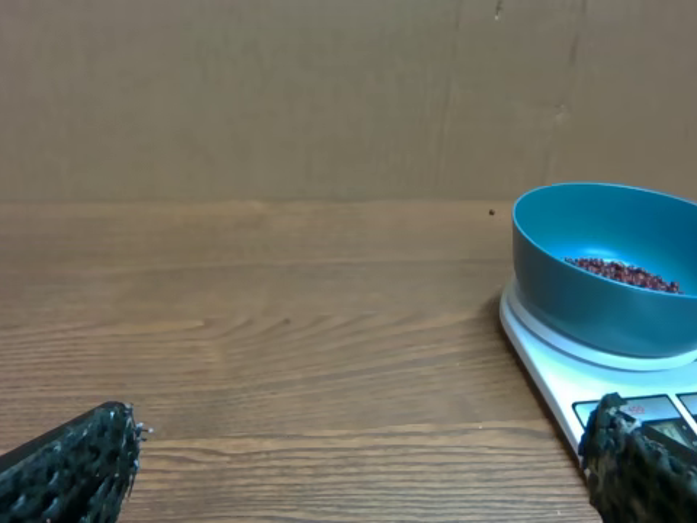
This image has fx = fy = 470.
Q: Determine whether the brown cardboard wall at pixel 265,93 is located at a distance greater than 12 inches from the camera. Return a boolean.
A: true
Q: How far does the surface at 311,154 lie from the point of view of this shot? [inches] Tell me briefly.
A: 23.2 inches or so.
Q: I'd like to know the distance between the surface at 115,276 and the scale at pixel 657,384. [inches] Tell me briefly.
A: It's about 17.9 inches.
Q: Camera distance of the scale at pixel 657,384? [inches] Tell me briefly.
A: 11.8 inches or so.
Q: How far from the camera would you say the bowl at pixel 645,268 is? [inches] Tell me briefly.
A: Looks like 15.0 inches.
Q: Need depth of the surface at 202,411 from the camera. [inches] Tell me briefly.
A: Depth: 12.3 inches.
Q: how far between the bowl at pixel 645,268 and the brown cardboard wall at pixel 265,93
[inches] Tell me briefly.
A: roughly 17.0 inches
Q: Report the depth value at the surface at 10,391. [inches] Tell me briefly.
A: That's 12.9 inches.
